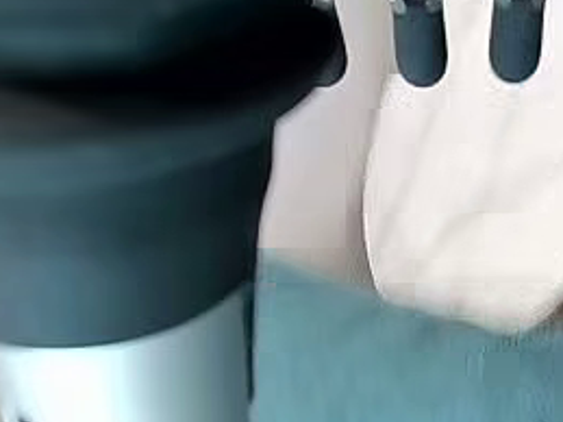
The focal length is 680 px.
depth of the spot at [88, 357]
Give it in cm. 6.2 cm
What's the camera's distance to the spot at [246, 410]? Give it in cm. 7.4 cm
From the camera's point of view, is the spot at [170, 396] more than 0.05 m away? yep
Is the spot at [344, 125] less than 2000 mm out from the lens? yep
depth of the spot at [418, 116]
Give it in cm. 82.3 cm
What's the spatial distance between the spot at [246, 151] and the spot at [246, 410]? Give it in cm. 3.1 cm
